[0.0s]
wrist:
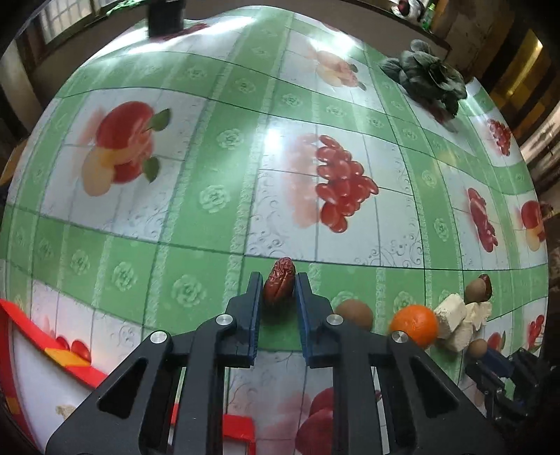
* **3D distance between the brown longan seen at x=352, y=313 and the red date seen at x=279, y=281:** 4.6 cm.
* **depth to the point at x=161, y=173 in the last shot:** 15.0 cm.
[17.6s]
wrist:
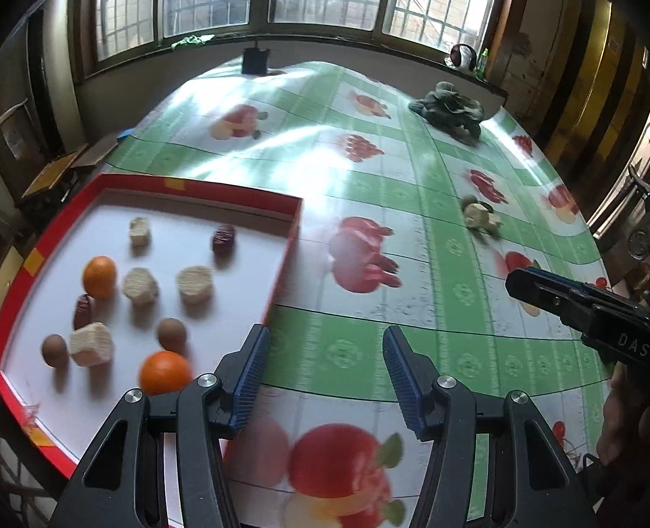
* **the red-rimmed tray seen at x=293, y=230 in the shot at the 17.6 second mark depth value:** 19.7 cm.
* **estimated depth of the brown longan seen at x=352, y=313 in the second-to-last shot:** 11.0 cm.
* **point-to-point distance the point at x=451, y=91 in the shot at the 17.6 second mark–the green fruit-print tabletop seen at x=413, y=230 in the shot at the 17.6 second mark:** 52.1 cm.
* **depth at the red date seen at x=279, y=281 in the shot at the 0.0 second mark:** 11.6 cm.
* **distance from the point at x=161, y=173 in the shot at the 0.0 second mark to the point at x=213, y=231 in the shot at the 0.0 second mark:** 6.7 cm.
